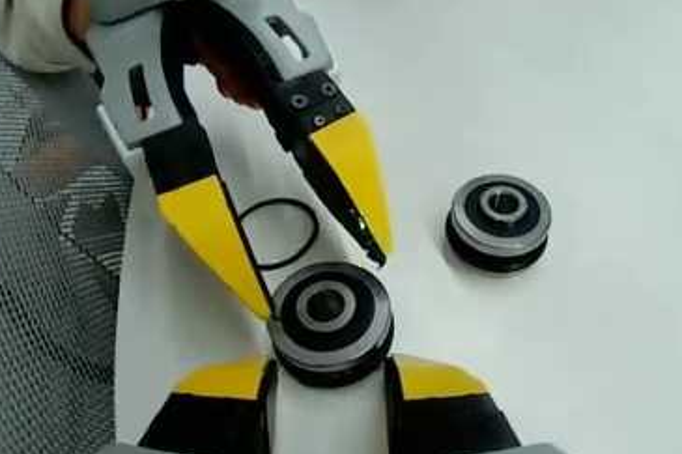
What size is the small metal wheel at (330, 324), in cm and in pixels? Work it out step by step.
Actual span ≈ 3.9 cm
Endpoints: (273, 342), (390, 306)
Apparent span = √((390 - 273)² + (342 - 306)²) = 122 px
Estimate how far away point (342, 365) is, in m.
0.11
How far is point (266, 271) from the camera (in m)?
0.16
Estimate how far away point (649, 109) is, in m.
0.20
